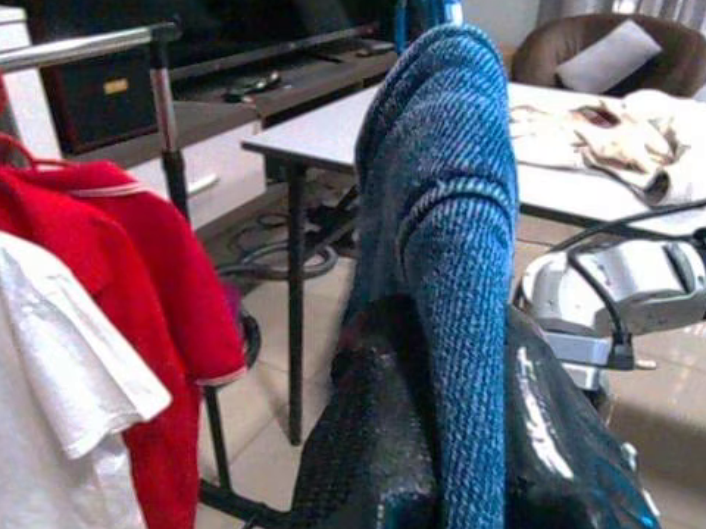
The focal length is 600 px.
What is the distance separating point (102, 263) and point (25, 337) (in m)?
0.101

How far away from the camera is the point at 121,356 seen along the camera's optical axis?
601 mm

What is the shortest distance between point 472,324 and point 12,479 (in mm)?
713

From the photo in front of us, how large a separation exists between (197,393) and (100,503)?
161 mm

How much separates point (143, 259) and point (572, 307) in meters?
0.478

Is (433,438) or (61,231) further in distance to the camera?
(61,231)

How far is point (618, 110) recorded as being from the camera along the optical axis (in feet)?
2.973

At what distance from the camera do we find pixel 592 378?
1.186 ft

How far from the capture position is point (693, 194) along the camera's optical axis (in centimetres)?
77.9

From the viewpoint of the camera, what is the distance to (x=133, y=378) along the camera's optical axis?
2.009 feet

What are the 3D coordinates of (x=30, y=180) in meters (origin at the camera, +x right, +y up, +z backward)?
(-0.311, 0.081, -0.594)

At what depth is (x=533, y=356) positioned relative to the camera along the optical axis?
0.226 feet

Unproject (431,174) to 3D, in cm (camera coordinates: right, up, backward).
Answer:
(1.0, 1.2, -7.7)

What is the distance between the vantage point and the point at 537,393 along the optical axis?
0.065 meters

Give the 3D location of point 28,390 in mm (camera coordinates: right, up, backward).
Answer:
(-310, -121, -584)

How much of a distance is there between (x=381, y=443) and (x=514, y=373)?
1.8 cm

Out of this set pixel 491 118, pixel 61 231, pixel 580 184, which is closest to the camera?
pixel 491 118

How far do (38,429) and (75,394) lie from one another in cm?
6.6

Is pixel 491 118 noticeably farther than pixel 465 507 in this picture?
Yes

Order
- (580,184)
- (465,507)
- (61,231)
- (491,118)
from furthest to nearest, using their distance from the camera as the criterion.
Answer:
(580,184) > (61,231) > (491,118) > (465,507)

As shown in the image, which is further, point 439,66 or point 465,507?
point 439,66

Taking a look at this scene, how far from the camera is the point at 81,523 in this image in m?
0.696

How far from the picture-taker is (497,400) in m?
0.062
